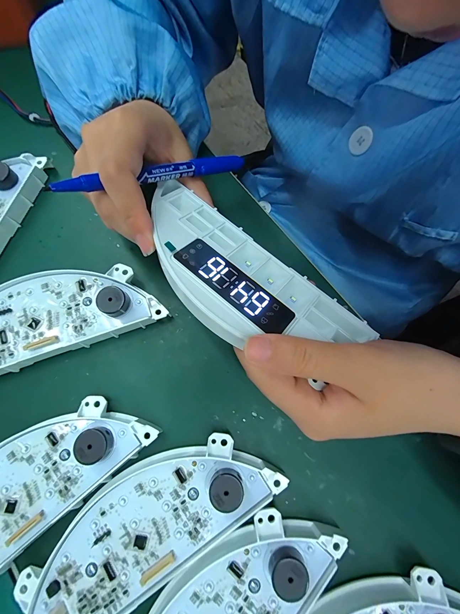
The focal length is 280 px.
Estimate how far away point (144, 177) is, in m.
0.175
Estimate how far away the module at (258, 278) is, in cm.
16.7
